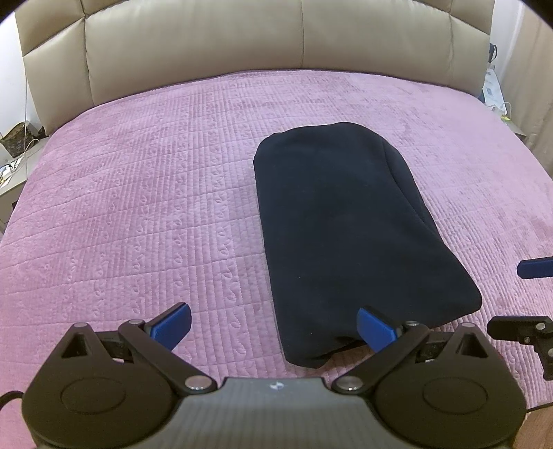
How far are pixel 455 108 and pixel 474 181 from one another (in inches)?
16.19

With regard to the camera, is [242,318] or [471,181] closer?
[242,318]

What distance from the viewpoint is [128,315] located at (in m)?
0.285

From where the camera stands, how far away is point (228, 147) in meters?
0.443

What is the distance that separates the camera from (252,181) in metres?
0.397

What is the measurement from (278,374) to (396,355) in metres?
0.214

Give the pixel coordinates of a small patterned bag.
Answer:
[21,138]

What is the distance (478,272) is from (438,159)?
0.879ft

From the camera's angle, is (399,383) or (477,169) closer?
(399,383)

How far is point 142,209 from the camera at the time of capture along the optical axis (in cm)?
37.3

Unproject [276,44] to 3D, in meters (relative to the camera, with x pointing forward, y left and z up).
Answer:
(0.571, -0.006, 0.557)

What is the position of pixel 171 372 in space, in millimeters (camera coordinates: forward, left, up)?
(63, 29, -37)

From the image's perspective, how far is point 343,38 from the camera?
0.574 metres

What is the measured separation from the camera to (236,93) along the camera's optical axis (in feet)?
1.862

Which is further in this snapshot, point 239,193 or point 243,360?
point 239,193

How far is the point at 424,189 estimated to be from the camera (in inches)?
15.79

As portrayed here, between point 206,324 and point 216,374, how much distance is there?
0.196ft

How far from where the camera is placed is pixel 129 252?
0.334 metres
